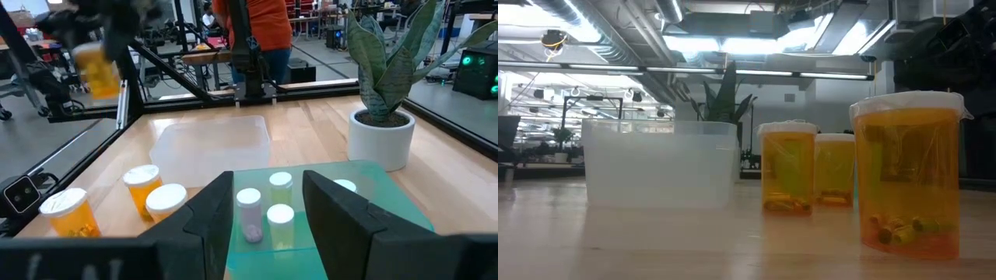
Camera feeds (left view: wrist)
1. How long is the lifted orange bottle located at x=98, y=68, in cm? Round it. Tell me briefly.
The physical length of the lifted orange bottle located at x=98, y=68 comes to roughly 7 centimetres.
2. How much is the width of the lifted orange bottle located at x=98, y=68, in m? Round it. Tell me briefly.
For the lifted orange bottle located at x=98, y=68, the width is 0.04 metres.
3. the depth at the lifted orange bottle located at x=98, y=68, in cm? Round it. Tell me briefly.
Looking through the camera, the lifted orange bottle located at x=98, y=68 is about 31 centimetres away.
